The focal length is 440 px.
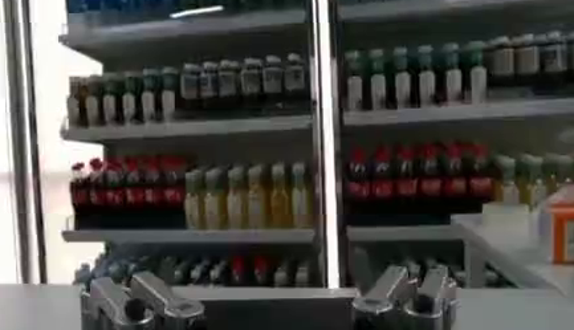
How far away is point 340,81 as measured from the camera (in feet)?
4.306

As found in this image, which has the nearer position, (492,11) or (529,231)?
(529,231)

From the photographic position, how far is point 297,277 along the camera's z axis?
1.414 metres

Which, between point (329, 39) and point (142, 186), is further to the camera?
point (142, 186)

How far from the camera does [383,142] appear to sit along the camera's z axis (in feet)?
5.289

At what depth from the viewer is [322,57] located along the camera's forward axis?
1.244m

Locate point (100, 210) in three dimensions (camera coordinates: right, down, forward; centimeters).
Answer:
(-66.7, 16.0, 151.6)

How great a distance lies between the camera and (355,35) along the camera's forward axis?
1.518 metres

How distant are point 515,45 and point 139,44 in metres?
1.220

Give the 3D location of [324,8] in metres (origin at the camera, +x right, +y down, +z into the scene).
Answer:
(0.103, -0.443, 1.259)

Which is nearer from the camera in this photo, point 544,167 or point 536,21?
point 544,167

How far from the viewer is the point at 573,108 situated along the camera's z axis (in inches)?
51.09

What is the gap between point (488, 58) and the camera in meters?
1.373

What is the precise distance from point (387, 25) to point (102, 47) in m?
1.020

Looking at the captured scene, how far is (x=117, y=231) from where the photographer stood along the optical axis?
1443 millimetres

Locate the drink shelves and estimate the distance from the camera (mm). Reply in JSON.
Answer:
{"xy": [357, 115], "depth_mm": 1358}

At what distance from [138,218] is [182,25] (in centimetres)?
68.3

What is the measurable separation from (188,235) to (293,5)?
83.4 cm
